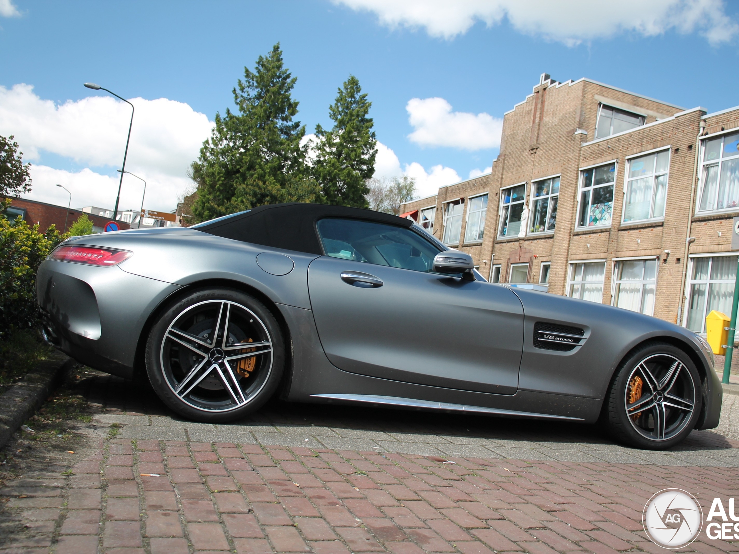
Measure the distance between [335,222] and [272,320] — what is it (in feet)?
2.74

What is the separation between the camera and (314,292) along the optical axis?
3460 millimetres

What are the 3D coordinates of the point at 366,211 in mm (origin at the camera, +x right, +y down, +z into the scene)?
(-20, -429, 3969)

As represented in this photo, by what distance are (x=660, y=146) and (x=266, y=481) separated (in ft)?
65.0

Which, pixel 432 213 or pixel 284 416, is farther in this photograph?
pixel 432 213

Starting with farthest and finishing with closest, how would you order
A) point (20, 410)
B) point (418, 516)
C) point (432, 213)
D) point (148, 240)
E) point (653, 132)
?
point (432, 213) > point (653, 132) > point (148, 240) > point (20, 410) > point (418, 516)

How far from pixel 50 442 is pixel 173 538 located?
114cm

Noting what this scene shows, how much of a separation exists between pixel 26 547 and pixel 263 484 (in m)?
0.92

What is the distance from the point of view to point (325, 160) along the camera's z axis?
3244 cm

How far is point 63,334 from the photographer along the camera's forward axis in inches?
133

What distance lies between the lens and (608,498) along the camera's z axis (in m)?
2.88

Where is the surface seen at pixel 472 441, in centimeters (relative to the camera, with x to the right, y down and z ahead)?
(63, 101, 372)

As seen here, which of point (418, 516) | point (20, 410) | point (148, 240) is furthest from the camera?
point (148, 240)

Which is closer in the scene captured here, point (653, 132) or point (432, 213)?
point (653, 132)

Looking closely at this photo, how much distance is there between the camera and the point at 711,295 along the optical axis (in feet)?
55.1

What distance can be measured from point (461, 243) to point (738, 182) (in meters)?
15.5

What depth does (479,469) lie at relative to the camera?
311 cm

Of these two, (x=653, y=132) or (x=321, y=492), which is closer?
(x=321, y=492)

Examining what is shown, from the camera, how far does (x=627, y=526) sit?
2.55 metres

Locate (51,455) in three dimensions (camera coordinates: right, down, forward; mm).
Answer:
(-1336, 749, 2572)

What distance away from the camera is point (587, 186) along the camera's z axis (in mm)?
22557

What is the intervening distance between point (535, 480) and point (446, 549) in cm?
112

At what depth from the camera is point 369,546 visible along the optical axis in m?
2.04
